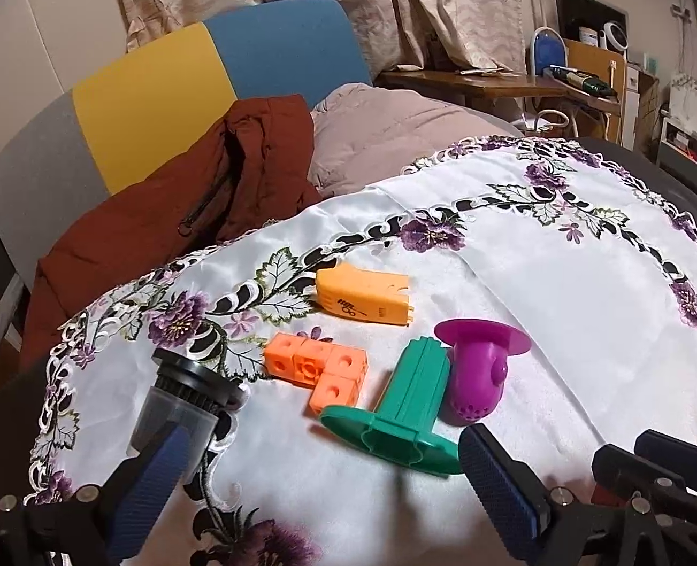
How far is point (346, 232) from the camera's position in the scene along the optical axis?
1.024 ft

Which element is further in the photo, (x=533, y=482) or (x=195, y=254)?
(x=195, y=254)

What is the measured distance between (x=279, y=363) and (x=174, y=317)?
0.134 meters

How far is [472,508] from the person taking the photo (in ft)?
0.410

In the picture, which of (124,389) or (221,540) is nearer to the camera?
(221,540)

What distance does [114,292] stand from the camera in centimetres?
30.3

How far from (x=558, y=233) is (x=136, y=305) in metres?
0.428

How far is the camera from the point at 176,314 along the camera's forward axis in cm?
26.3

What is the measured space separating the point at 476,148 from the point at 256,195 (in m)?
0.366

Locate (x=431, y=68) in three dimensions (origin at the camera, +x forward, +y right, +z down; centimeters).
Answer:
(101.0, 32.2, -81.2)

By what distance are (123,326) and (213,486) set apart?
0.204 metres

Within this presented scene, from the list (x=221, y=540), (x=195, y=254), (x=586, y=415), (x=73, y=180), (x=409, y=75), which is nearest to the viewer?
(x=221, y=540)

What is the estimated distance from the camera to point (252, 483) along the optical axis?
0.147 metres

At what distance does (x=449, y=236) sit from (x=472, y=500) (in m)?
0.218

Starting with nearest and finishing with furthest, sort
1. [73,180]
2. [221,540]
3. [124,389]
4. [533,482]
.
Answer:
[533,482], [221,540], [124,389], [73,180]

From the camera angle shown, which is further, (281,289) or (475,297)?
(281,289)

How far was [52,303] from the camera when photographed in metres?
0.475

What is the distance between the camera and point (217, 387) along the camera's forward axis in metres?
0.156

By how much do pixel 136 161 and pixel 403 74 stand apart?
0.888m

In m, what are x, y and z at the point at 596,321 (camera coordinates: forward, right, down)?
(0.195, 0.188, 0.021)

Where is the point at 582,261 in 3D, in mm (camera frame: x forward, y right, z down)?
(242, 212, -27)

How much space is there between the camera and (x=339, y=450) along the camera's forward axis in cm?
16.0

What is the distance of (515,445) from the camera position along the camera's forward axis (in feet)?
0.477
